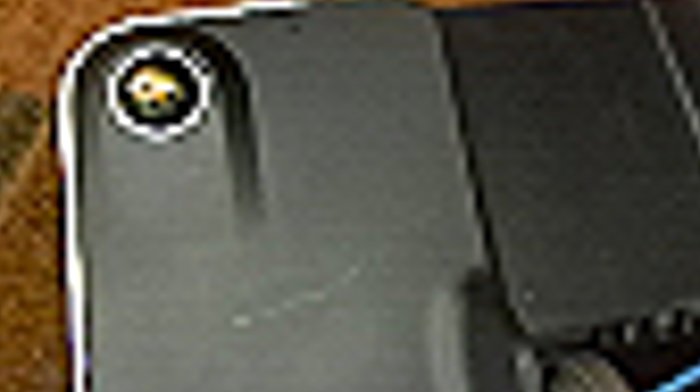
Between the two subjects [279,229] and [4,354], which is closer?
[279,229]

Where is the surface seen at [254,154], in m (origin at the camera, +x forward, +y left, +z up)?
(0.457, 0.055, 0.025)

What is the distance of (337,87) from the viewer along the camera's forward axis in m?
0.472

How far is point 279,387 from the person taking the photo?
16.63 inches

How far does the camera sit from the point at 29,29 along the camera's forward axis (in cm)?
74.2

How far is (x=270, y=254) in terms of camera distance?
44.2 centimetres

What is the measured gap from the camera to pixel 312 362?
426mm

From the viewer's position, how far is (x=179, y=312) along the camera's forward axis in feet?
1.421

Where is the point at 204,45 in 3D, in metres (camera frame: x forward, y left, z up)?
(0.472, 0.087, 0.092)

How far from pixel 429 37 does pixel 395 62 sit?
0.029m

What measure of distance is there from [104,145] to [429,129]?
18.9 centimetres

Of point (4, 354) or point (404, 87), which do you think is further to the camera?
point (4, 354)

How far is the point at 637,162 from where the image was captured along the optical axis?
496 millimetres

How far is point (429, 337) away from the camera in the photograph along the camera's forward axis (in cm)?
42.8

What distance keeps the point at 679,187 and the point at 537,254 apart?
0.109 meters

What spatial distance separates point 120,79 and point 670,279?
36.2 centimetres

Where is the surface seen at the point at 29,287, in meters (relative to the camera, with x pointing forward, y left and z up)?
(0.707, 0.279, -0.081)

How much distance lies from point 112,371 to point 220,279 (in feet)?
0.239

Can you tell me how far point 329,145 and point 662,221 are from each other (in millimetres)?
227

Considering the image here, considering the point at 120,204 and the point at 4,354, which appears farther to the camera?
the point at 4,354

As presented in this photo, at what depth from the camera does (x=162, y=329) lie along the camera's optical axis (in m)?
0.431
